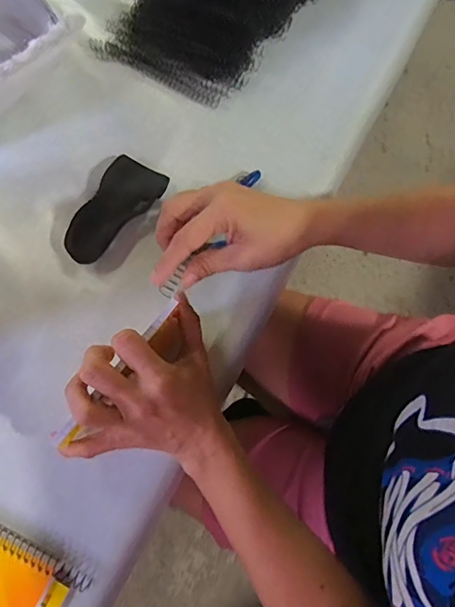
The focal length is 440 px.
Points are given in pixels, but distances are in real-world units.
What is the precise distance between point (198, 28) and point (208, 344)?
0.346m

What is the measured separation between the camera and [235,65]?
0.481m

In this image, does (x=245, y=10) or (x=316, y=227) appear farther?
(x=245, y=10)

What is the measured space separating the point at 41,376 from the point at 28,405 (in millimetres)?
27

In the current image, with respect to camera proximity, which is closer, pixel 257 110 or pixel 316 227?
pixel 316 227

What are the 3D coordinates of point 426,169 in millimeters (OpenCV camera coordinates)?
(630, -424, 1402)

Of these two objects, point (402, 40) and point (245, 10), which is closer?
point (245, 10)

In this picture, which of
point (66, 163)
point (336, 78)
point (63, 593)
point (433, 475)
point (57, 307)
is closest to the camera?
point (433, 475)

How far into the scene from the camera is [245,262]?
33.7cm

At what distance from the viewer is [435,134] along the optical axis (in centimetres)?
143.5

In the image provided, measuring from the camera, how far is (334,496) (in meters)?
0.515

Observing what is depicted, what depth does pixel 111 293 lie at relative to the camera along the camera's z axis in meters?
0.418

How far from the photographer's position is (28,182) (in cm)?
45.0

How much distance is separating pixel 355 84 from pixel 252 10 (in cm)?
13.7

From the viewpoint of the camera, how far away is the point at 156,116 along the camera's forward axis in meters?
0.476

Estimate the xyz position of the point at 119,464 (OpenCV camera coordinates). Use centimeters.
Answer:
(-9.3, 13.8, 38.0)

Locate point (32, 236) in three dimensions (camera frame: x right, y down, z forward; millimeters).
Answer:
(-190, -65, 432)

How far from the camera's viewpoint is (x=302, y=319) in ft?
1.847

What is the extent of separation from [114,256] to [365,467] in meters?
0.378

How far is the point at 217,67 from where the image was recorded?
48.3 cm

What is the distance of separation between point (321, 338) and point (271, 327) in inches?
2.57

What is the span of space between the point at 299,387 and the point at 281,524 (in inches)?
9.02

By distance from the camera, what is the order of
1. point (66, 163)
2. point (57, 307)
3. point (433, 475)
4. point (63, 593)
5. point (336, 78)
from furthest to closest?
1. point (336, 78)
2. point (66, 163)
3. point (57, 307)
4. point (63, 593)
5. point (433, 475)
